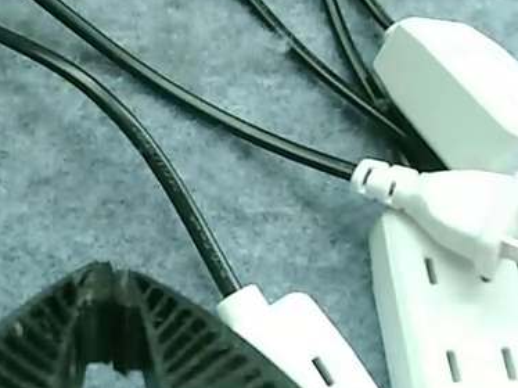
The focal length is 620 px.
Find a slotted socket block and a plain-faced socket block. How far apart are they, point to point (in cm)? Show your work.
Slotted socket block: pixel (457, 334), depth ~ 14.4 cm
Plain-faced socket block: pixel (477, 92), depth ~ 15.5 cm
Offset across the image ~ 5.8 cm
Depth offset = 15.5 - 14.4 = 1.1 cm
Total distance = sqrt(offset across the image**2 + depth offset**2) = sqrt(5.8**2 + 1.1**2) = 5.9 cm
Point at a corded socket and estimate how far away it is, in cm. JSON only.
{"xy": [320, 363], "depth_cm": 14.4}
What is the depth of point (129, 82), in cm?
19.5
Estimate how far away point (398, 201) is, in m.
0.156
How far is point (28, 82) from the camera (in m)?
0.195
